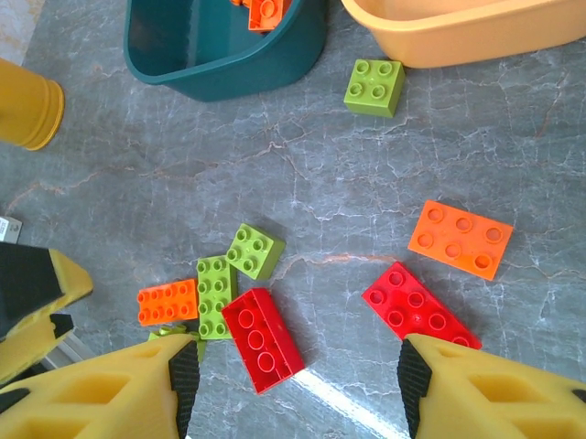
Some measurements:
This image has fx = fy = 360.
Gripper shoves the lime green brick at (x=216, y=274) sideways, camera view: which way does it go, left or right? Answer in JSON. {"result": "left"}
Is it true or false that the lime green lego at (x=377, y=81) lies on the side of the lime green brick at (x=216, y=274) opposite the right? Answer in JSON. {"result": "false"}
Hit the orange container at (x=424, y=34) from its right side, as seen in the image: would it move toward the picture's middle? Answer in JSON. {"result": "yes"}
If I tell the robot to shift its gripper rightward in the camera frame, will that help it reach the red lego at (x=407, y=306)? Answer in JSON. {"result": "yes"}
Cropping away the lower part of the picture bit by bit, which of the red lego at (x=407, y=306) or the lime green lego at (x=377, y=81) is the last to remain? Answer in JSON. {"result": "the lime green lego"}
When listing objects in order starting from the image's right edge, does the lime green lego at (x=377, y=81) come after or before the gripper? Answer in JSON. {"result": "before"}
